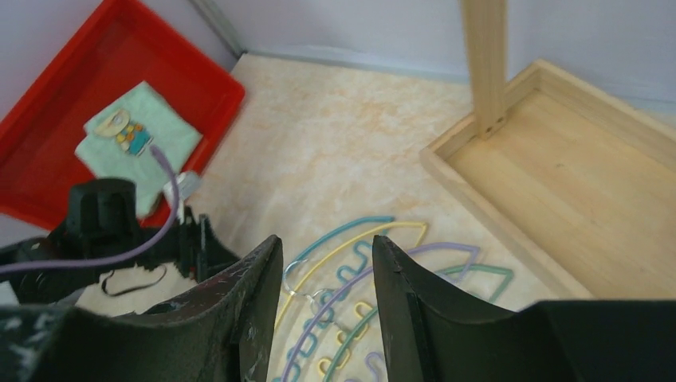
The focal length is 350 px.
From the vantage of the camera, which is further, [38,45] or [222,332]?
[38,45]

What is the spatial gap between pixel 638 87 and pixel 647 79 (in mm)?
17

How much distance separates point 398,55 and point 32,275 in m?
0.660

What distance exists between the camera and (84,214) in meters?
0.410

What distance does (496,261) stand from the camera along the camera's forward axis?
47.2cm

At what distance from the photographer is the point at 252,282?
0.308 ft

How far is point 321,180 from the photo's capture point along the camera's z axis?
631 mm

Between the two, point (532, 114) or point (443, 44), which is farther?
point (443, 44)

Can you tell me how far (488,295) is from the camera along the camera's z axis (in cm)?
45.8

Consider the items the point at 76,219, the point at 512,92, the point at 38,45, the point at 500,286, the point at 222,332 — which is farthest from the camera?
the point at 38,45

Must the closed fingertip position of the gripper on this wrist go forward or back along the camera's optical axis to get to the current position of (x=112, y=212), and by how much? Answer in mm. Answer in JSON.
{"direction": "forward", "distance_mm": 276}

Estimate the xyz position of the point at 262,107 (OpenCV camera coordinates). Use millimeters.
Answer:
(-170, -194, 772)

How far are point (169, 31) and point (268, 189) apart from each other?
0.363 meters

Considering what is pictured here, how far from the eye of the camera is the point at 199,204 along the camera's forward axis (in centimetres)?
71.4

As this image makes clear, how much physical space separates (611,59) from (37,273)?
2.577 ft

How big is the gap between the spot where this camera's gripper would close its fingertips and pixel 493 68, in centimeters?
37.7

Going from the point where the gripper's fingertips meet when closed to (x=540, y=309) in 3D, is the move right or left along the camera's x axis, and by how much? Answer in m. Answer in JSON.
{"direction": "right", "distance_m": 0.025}

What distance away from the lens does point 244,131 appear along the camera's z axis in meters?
0.759

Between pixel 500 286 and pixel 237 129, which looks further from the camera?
pixel 237 129

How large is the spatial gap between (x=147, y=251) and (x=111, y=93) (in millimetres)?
386

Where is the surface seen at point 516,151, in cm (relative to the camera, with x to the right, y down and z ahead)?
(27.1, -6.3, 51.9)

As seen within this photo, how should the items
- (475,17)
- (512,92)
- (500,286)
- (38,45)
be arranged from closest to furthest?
1. (475,17)
2. (500,286)
3. (512,92)
4. (38,45)

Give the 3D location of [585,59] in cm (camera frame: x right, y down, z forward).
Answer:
(36.7, -19.9, 50.5)

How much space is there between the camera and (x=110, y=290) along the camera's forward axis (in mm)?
694

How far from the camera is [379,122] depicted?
2.106 feet

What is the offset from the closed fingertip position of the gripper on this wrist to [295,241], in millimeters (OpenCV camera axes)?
(-70, 63, 448)

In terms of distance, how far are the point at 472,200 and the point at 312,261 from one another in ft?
0.874
